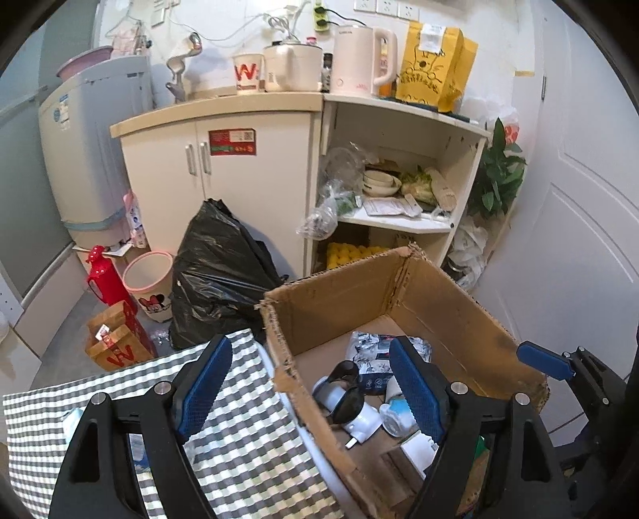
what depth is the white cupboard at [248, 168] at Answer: 64 cm, roughly.
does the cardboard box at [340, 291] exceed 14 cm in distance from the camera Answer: Yes
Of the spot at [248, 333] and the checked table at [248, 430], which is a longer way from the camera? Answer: The spot at [248, 333].
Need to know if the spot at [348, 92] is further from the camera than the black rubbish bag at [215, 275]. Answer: No
